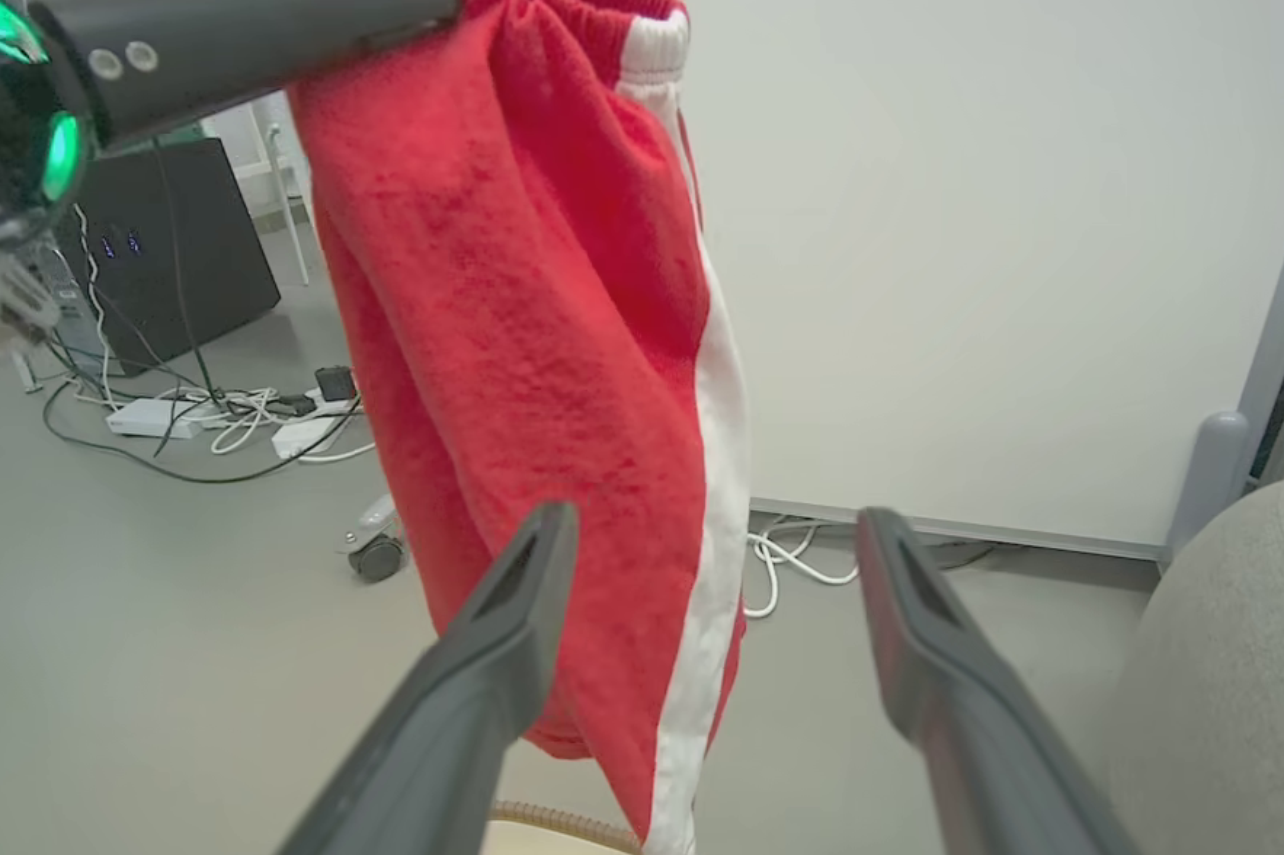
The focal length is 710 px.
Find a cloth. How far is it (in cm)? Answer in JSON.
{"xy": [498, 147], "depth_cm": 15.5}
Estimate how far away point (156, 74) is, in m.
0.120
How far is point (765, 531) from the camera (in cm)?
92.5
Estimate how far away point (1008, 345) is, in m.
0.674
